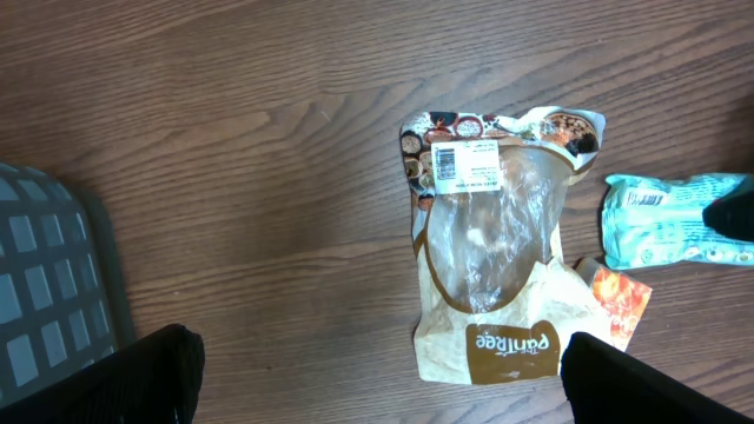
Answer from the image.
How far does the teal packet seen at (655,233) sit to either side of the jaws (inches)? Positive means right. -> 8.5
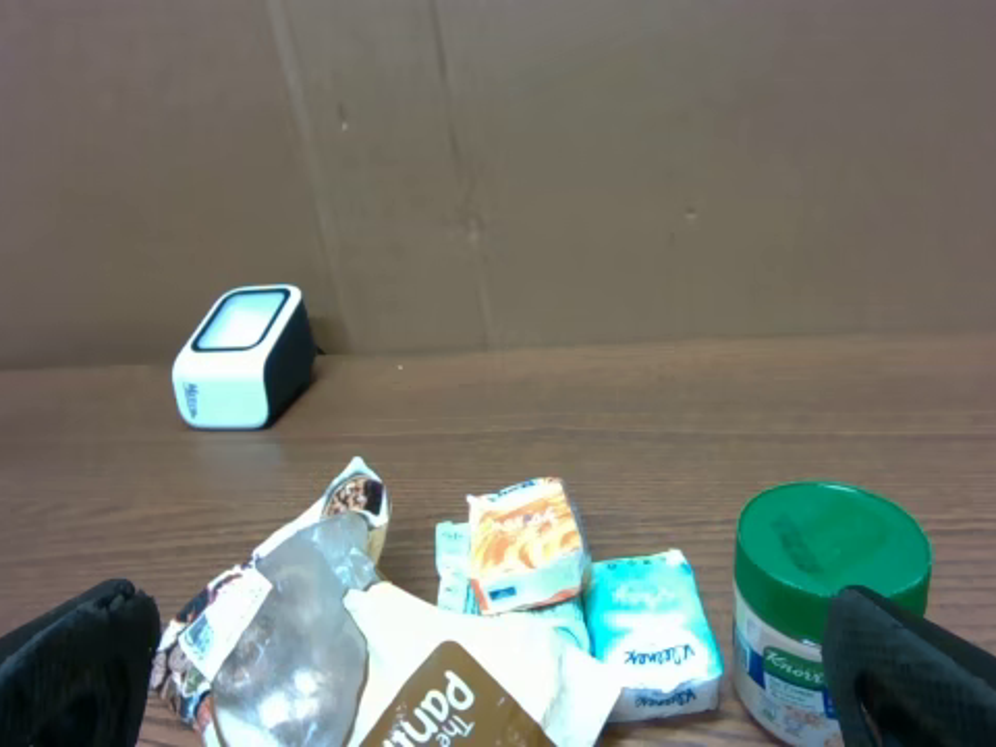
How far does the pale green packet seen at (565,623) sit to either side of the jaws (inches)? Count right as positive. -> 1.0
